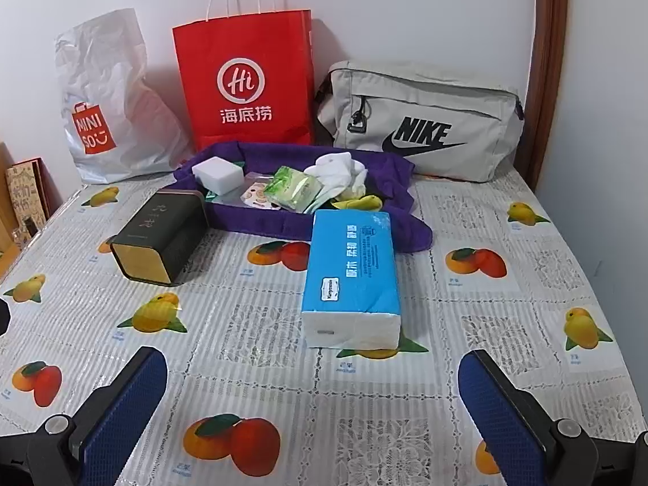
(1) Of the two objects the white block at (215, 172) and the white Miniso bag at (120, 128), which is shorter lengthwise in real life?
Solution: white block
(2) width of the blue tissue pack more than 20 centimetres? Return a boolean.
Solution: false
(3) Which direction in the image, down or up, should the purple cloth at (386, 170) be moved toward the red paper bag at (247, 66)?
Solution: up
(4) Toward which side of the frame must the blue tissue pack be moved to get to the red paper bag at (247, 66)? Say left or right.
Solution: left
(5) The blue tissue pack is the target. Which way does the white block at (215, 172) have to move in the image to reach it, right or left?
Solution: right
(6) I need the purple cloth at (386, 170) at the red paper bag at (247, 66). Do I move it left or right in the picture?
Solution: left
(7) The white Miniso bag at (120, 128): which way does the blue tissue pack have to move to get there, right or left?
Solution: left
